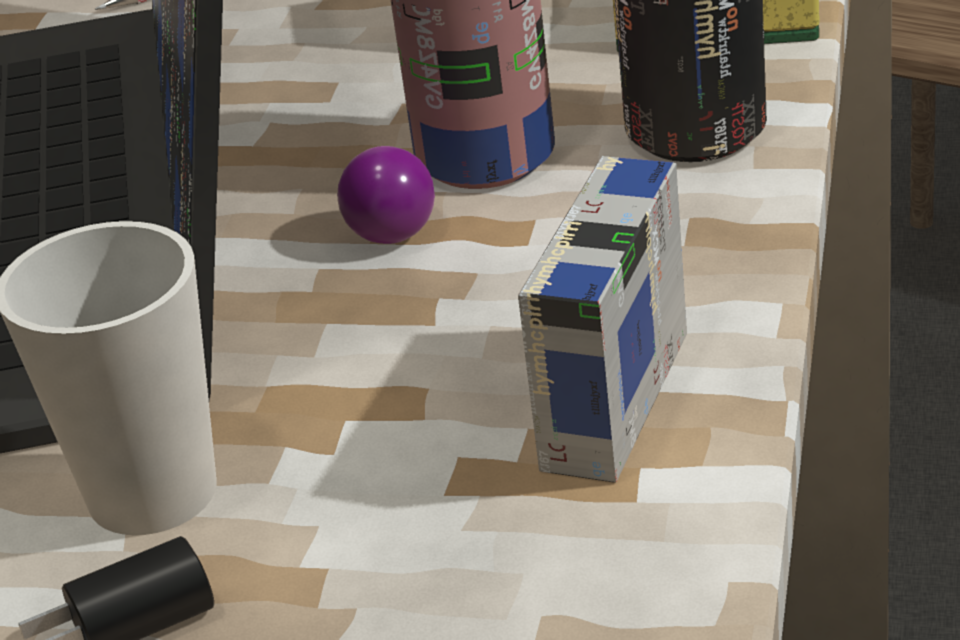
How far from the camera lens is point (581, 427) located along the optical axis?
2.217 ft

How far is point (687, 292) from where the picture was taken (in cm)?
77.5

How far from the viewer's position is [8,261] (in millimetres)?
825

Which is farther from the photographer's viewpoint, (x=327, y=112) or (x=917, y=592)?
(x=917, y=592)

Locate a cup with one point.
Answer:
(119, 369)

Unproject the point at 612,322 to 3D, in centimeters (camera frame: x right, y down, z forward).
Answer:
(4.3, 0.1, 65.9)

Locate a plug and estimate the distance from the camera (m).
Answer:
[130,597], 0.636 m

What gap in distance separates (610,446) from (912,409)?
1580mm

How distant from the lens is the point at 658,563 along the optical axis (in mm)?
650

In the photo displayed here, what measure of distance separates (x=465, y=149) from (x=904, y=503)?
4.383ft

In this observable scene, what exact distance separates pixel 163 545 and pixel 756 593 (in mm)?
191

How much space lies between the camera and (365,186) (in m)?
0.803

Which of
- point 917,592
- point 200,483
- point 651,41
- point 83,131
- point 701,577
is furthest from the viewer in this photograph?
point 917,592

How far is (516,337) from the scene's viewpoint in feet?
2.503

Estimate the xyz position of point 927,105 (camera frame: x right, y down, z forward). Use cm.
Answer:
(53.1, -25.5, 238.7)

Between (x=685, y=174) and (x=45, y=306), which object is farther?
(x=685, y=174)

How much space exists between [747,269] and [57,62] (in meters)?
0.376

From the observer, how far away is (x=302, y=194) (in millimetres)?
868

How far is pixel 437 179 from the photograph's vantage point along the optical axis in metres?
0.857
